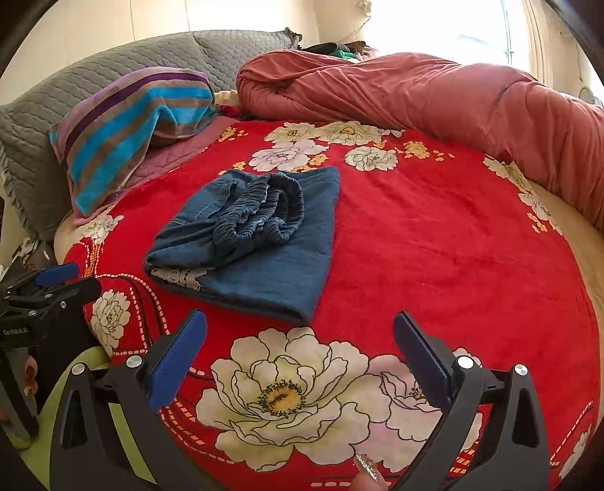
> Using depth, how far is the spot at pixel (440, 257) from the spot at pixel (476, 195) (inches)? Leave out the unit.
7.3
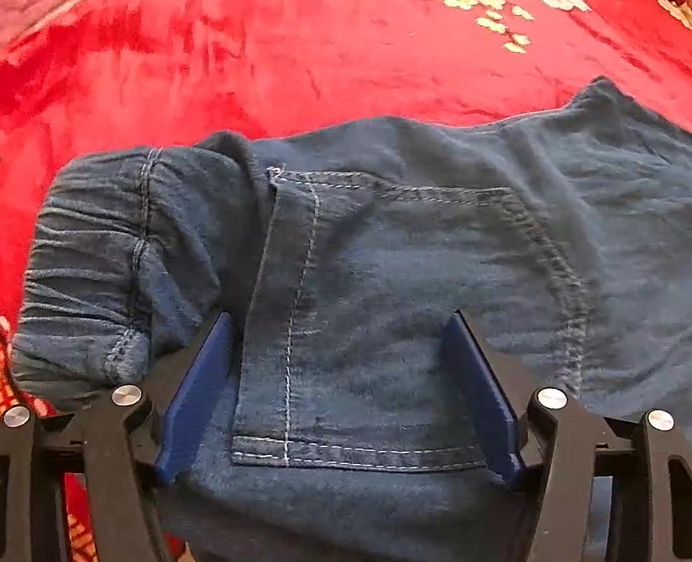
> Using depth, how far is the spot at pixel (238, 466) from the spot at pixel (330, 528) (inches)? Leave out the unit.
1.1
